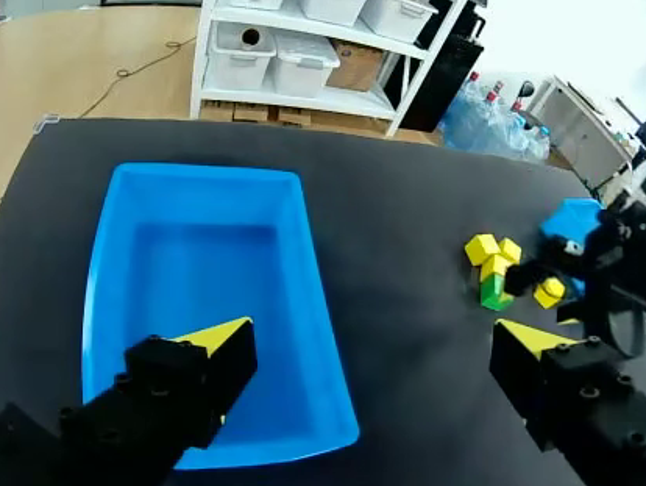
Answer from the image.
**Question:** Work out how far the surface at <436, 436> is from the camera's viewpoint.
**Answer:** 25.2 centimeters.

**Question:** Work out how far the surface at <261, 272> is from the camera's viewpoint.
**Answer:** 30.7 centimeters.

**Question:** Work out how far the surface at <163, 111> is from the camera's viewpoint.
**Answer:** 140.1 centimeters.

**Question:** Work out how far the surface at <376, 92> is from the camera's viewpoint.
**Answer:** 176.8 centimeters.

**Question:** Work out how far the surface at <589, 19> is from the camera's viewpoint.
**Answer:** 159.7 centimeters.

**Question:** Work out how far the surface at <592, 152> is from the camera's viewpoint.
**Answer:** 221.3 centimeters.

